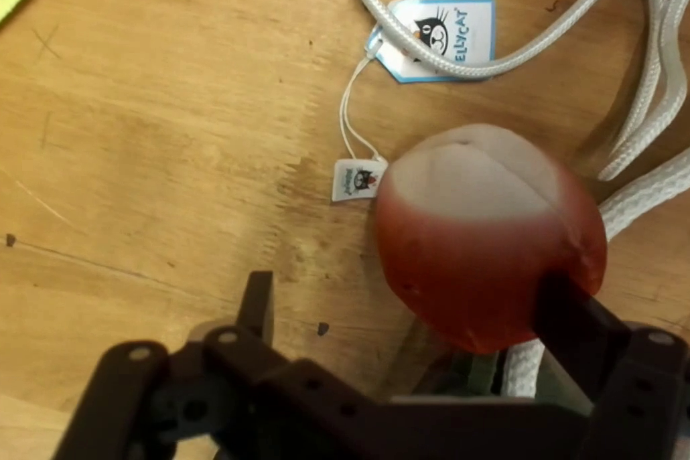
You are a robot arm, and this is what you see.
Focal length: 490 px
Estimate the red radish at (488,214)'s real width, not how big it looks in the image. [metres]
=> 0.069m.
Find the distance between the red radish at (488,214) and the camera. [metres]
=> 0.152m.
